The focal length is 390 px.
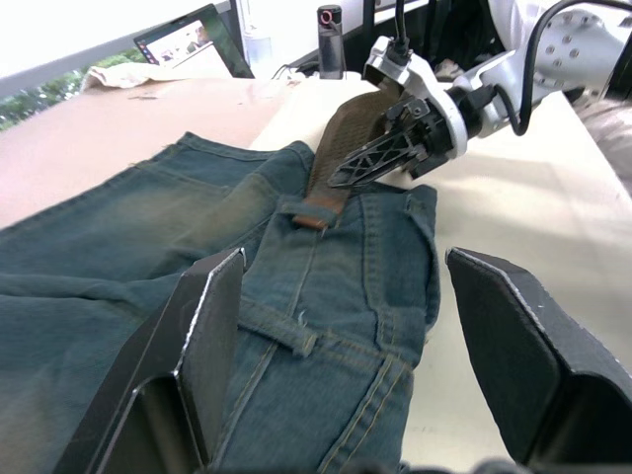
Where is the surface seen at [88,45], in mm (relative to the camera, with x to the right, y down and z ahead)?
(-500, -417, 853)

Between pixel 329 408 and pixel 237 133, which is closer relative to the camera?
pixel 329 408

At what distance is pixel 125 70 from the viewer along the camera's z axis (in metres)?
0.668

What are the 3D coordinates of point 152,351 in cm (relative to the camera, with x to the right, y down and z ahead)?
(-2.5, 1.8, 6.0)

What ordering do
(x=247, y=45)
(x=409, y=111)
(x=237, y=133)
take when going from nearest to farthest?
(x=409, y=111) → (x=237, y=133) → (x=247, y=45)

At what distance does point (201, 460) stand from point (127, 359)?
0.071ft

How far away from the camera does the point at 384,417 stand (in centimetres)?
19.2

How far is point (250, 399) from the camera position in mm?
201

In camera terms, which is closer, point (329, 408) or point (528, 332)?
point (528, 332)

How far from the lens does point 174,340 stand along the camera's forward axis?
2.42 inches

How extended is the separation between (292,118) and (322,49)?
619 mm

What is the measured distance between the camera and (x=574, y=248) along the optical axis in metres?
0.306

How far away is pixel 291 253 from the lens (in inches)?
11.39

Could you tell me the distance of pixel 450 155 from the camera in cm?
32.0

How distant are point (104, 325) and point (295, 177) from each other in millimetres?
212

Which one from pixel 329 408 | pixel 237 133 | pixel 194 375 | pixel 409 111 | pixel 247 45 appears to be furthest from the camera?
pixel 247 45

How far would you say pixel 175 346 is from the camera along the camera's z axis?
0.199 ft

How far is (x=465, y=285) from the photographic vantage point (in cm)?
8.9

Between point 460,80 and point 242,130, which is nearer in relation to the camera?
point 460,80

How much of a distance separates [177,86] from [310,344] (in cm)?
59.6

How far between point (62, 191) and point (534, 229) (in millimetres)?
463

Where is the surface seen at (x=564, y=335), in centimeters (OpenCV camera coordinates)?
(4.0, 1.6, 6.0)

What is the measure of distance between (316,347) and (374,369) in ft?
0.115
